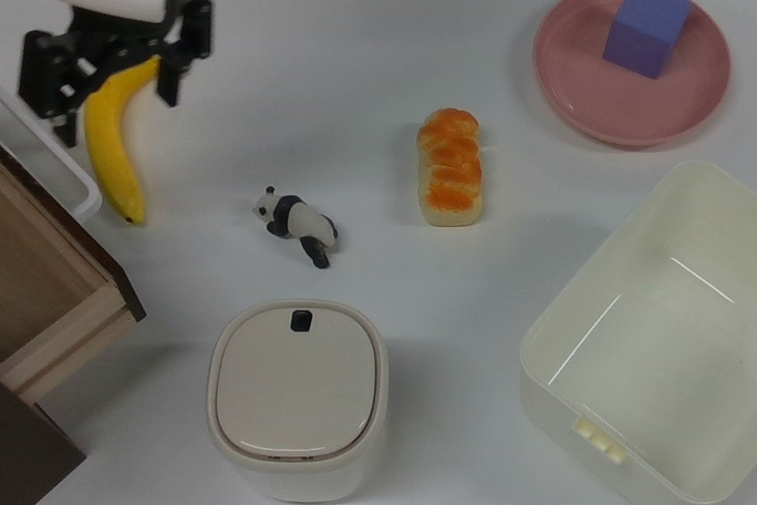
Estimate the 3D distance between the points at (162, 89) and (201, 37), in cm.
6.4
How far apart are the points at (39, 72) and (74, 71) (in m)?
0.04
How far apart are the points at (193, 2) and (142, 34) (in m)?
0.08
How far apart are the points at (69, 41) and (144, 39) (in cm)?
5.6
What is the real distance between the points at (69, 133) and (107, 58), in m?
0.07
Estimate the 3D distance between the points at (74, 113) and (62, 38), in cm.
6.5
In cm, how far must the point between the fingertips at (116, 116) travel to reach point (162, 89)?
4.4
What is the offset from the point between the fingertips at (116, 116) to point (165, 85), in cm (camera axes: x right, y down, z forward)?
3.4, -2.7, 1.5
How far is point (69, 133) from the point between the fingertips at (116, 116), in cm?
5.2
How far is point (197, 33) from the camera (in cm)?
75.4
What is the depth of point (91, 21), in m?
0.66
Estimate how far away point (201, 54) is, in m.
0.78
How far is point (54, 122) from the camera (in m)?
0.72
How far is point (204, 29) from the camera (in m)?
0.76
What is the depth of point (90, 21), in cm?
66.1
